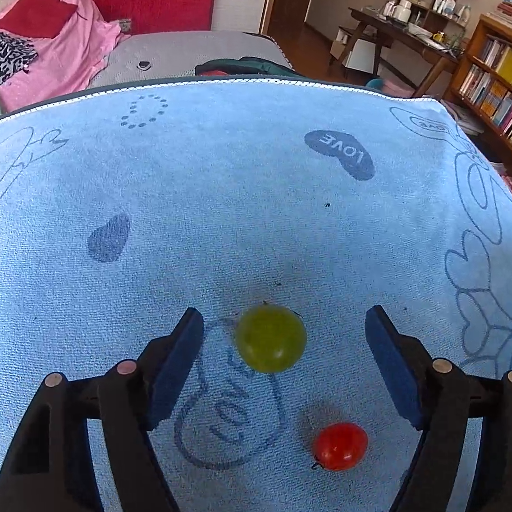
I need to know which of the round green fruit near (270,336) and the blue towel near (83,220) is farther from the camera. The blue towel lies farther out.
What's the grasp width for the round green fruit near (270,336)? 0.034 m
